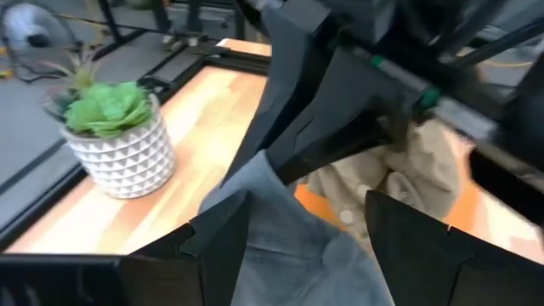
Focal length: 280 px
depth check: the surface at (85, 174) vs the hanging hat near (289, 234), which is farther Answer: the surface at (85, 174)
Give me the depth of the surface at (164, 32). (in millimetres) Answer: 2959 millimetres
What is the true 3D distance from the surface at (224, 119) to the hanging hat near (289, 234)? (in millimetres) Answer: 494 millimetres
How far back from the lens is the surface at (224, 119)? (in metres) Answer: 0.592 metres
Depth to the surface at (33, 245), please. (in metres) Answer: 0.383 metres
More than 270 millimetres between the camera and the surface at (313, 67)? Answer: no
